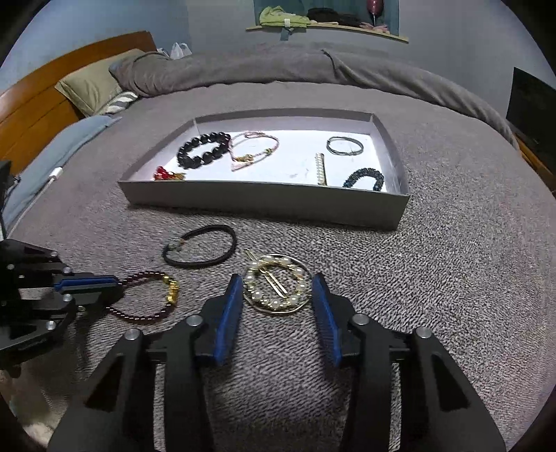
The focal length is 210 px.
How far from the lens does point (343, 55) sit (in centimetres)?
51.1

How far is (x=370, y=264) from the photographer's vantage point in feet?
0.441

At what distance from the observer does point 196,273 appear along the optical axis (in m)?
0.143

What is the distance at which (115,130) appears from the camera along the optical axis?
49.4cm

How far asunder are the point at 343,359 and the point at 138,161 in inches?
11.33

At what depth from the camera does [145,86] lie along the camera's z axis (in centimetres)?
71.8

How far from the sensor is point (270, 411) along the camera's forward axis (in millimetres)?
79

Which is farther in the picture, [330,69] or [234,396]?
[330,69]

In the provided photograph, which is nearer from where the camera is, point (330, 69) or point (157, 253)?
point (157, 253)

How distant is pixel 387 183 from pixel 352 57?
0.631 m

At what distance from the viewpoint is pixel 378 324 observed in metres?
0.071

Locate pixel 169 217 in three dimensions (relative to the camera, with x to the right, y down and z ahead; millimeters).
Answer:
(-103, -10, 189)

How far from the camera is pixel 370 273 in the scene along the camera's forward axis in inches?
5.10

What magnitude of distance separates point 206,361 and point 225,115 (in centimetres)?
33.5

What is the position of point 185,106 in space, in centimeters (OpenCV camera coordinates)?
(-25.7, -34.9, 50.2)

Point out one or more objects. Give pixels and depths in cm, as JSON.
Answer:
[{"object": "gray tray", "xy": [263, 201], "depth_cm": 16.3}]

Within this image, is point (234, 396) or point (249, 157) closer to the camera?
point (234, 396)

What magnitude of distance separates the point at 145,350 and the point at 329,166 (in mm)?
223
